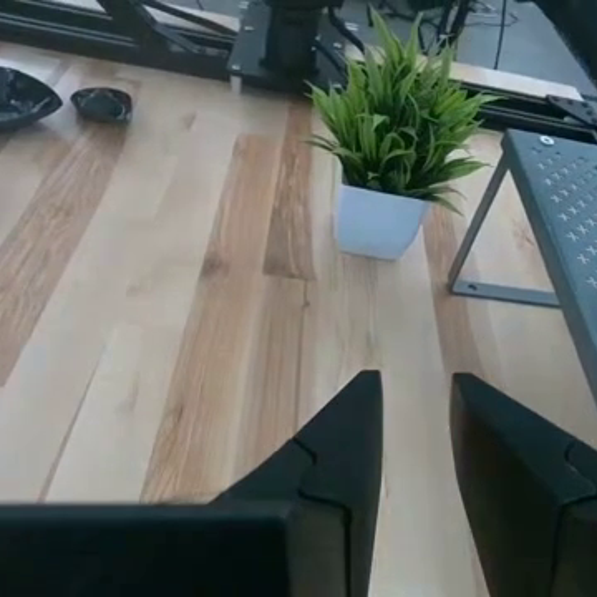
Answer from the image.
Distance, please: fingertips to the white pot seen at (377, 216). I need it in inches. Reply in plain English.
11.9 inches.

